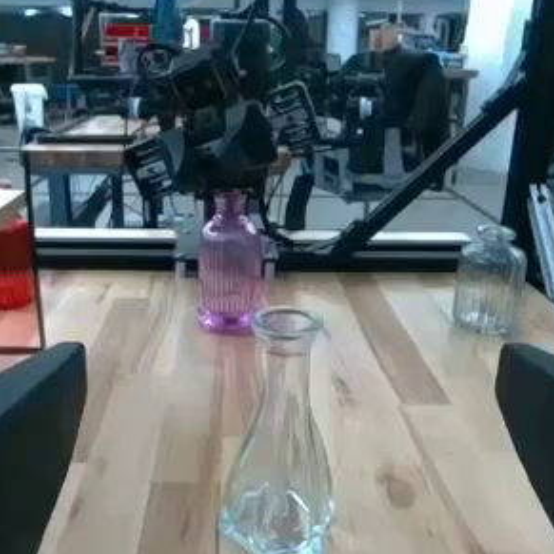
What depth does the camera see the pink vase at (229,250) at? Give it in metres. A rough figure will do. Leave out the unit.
0.58
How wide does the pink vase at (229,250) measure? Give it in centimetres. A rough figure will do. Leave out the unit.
6
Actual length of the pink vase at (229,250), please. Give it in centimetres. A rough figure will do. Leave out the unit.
13
